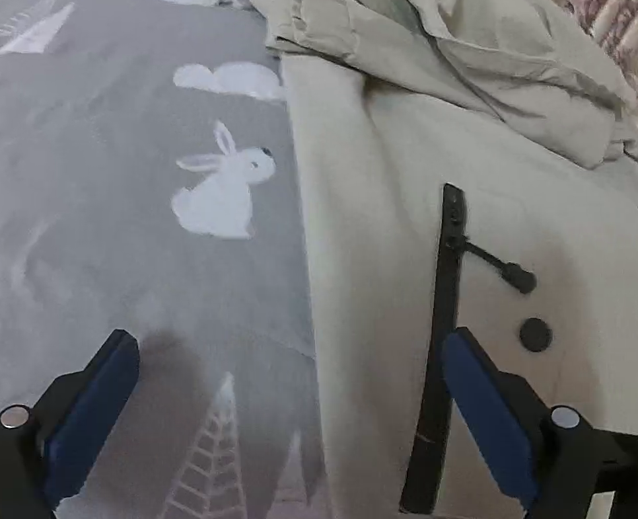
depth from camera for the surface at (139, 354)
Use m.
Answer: 0.112 m
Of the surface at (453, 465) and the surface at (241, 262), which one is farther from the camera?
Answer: the surface at (241, 262)
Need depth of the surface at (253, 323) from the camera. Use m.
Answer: 0.138 m
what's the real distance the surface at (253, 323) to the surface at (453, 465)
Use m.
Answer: 0.087 m
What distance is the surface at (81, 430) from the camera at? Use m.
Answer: 0.071 m
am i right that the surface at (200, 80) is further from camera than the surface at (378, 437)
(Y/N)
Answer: Y
